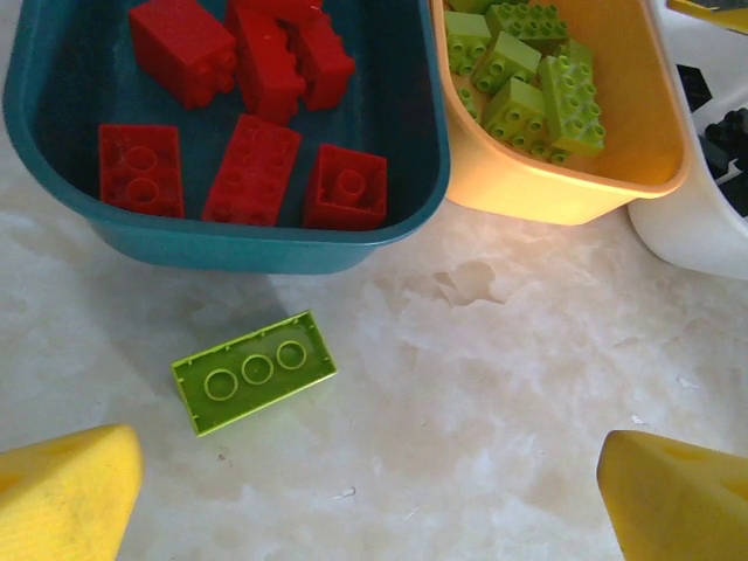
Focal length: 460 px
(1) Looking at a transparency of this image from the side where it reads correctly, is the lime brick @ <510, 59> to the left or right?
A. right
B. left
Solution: A
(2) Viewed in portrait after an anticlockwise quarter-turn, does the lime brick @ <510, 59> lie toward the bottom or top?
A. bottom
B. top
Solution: B
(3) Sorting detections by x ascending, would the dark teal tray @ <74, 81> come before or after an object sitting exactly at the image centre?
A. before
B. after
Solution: A
